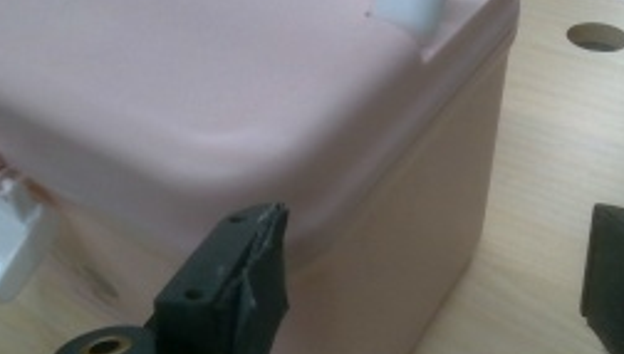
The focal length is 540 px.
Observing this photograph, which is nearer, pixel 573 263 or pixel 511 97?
pixel 573 263

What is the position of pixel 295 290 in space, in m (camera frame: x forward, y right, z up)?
(0.132, -0.003, -0.028)

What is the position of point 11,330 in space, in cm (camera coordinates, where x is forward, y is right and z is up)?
(28.1, -14.6, -7.6)

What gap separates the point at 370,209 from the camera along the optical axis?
0.479ft

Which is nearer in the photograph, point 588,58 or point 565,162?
point 565,162

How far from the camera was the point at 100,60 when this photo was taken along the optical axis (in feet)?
0.524

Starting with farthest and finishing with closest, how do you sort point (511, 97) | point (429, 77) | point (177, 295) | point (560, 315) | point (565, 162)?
point (511, 97), point (565, 162), point (560, 315), point (429, 77), point (177, 295)

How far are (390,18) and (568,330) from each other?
6.54 inches

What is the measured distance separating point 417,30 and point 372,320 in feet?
0.310

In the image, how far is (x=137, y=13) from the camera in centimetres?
18.0

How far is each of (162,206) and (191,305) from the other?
68 mm

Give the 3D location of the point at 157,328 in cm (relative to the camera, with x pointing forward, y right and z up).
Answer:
(6.9, -1.9, -1.9)

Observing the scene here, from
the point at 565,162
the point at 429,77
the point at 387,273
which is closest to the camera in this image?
the point at 429,77

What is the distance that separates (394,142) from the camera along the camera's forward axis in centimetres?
14.7

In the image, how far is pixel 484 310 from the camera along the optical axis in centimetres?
24.5

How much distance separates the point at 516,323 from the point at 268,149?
0.170 metres

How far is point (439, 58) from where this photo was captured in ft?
0.516

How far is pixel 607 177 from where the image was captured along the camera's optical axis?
29.8 centimetres

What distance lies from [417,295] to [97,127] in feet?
0.428

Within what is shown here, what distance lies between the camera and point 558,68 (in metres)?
0.391

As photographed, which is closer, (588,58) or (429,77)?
(429,77)

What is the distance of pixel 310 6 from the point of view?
171 mm

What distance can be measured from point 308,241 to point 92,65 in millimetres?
83
